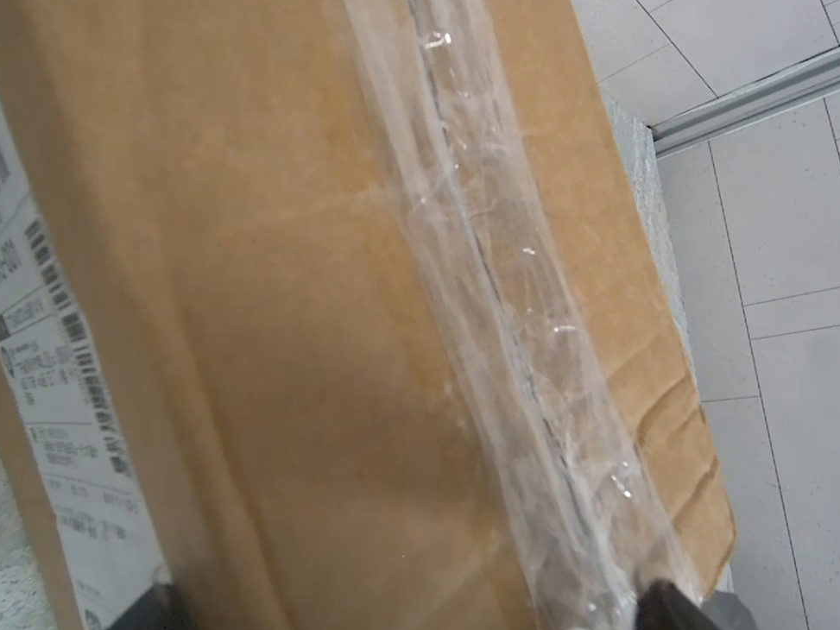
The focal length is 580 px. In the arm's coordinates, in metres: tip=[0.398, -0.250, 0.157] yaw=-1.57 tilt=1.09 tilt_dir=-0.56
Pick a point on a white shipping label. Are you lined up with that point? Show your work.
White shipping label: at (9, 268)
Where the gripper would land, going straight down: (404, 616)
Offset right in the picture ≈ -0.057 m
Offset up in the picture ≈ 0.054 m
Picture right, in the arm's axes = (cos(yaw), sin(yaw)) = (cos(-1.57), sin(-1.57)) = (0.001, -1.000)
Picture up, in the arm's axes = (-sin(yaw), cos(yaw)) = (1.000, 0.001)
Move = offset right × picture right + offset up × picture up = -0.057 × (0.001, -1.000) + 0.054 × (1.000, 0.001) = (0.054, 0.057) m
Goal = tip + move = (0.398, -0.250) + (0.054, 0.057) = (0.452, -0.193) m
Distance to move = √(0.054² + 0.057²) = 0.079 m
Lined up (within 0.02 m)? 0.079 ≥ 0.02, so no
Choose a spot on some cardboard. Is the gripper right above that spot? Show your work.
Cardboard: at (281, 175)
Where the gripper would land, going straight down: (404, 616)
Offset right in the picture ≈ -0.038 m
Offset up in the picture ≈ 0.056 m
Picture right, in the arm's axes = (cos(yaw), sin(yaw)) = (cos(-1.57), sin(-1.57)) = (0.001, -1.000)
Picture up, in the arm's axes = (-sin(yaw), cos(yaw)) = (1.000, 0.001)
Move = offset right × picture right + offset up × picture up = -0.038 × (0.001, -1.000) + 0.056 × (1.000, 0.001) = (0.056, 0.038) m
Goal = tip + move = (0.398, -0.250) + (0.056, 0.038) = (0.454, -0.212) m
Distance to move = √(0.056² + 0.038²) = 0.068 m
Lined up (within 0.02 m)? 0.068 ≥ 0.02, so no
